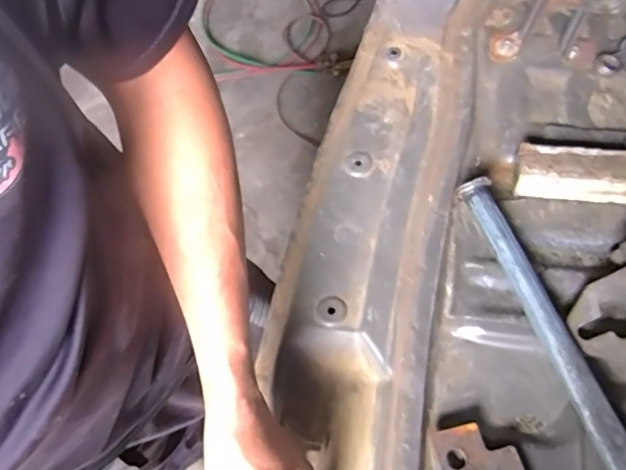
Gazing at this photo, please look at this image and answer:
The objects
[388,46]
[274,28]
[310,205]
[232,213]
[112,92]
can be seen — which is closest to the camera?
[112,92]

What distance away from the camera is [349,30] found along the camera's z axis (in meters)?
1.612

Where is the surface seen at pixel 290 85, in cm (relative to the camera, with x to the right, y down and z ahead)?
(-6.8, -45.5, 159.4)

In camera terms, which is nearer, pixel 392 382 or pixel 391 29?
pixel 392 382

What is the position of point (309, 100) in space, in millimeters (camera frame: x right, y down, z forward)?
(-9, -403, 1574)

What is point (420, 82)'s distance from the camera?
63.4 centimetres

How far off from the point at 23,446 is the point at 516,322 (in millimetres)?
425

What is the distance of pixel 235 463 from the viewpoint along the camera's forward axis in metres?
0.388

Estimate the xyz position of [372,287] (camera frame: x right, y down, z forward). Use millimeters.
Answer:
(61, 53, 531)

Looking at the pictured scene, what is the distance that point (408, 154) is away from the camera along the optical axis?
1.955 ft

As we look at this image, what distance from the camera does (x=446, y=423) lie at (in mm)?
500

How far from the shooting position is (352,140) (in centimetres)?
61.2

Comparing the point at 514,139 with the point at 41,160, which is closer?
the point at 41,160

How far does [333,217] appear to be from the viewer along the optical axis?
0.571m

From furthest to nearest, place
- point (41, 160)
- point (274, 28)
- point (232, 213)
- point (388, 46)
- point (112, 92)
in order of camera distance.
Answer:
1. point (274, 28)
2. point (388, 46)
3. point (232, 213)
4. point (112, 92)
5. point (41, 160)

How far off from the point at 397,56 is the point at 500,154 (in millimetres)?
175

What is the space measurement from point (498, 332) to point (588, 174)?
0.187 meters

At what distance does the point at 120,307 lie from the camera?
351 mm

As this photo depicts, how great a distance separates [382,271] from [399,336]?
0.224 feet

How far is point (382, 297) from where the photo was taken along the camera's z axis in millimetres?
525

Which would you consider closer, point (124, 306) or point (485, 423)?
point (124, 306)

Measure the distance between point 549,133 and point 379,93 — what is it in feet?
0.663

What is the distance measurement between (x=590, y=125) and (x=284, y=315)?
1.329 feet
